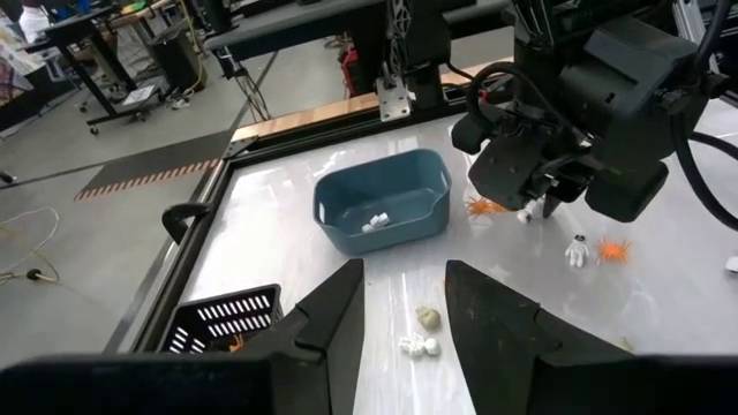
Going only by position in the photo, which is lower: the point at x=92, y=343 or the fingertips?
In the photo, the point at x=92, y=343 appears lower than the fingertips.
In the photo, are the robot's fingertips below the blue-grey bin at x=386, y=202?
Yes.
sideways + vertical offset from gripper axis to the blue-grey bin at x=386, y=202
It's 0.3 inches right and 3.9 inches down.
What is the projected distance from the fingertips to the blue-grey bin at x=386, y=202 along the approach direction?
14.3 inches or so.
